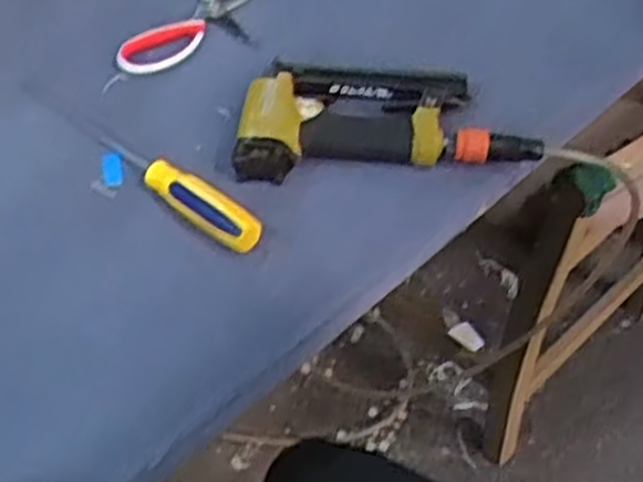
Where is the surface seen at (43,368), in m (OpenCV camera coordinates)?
(-0.225, 0.103, 0.717)

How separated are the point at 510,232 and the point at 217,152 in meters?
0.37

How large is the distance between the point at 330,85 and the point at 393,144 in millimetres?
84

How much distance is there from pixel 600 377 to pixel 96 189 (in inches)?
36.29

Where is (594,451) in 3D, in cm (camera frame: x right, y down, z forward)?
(41.4, 31.9, 134.4)

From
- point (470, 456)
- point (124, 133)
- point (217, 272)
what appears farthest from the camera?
point (470, 456)

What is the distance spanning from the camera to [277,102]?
2.443 feet

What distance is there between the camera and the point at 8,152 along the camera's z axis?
754 mm

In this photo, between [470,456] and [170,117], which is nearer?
[170,117]

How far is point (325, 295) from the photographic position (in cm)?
71.3

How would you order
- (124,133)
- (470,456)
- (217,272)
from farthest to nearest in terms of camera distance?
1. (470,456)
2. (124,133)
3. (217,272)

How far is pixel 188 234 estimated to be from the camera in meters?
0.71

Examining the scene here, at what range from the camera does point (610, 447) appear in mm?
1343

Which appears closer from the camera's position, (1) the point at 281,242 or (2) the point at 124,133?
(1) the point at 281,242

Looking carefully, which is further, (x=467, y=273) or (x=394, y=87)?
(x=467, y=273)

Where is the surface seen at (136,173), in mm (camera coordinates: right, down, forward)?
(-155, -57, 745)

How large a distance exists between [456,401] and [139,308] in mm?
782

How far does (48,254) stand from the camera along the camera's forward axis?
730mm

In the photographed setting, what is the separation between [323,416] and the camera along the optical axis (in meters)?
1.40

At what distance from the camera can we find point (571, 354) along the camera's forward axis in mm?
1352

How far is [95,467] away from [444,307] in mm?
855

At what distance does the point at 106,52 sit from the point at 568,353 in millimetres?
849

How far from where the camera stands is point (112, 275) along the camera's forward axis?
72.7cm
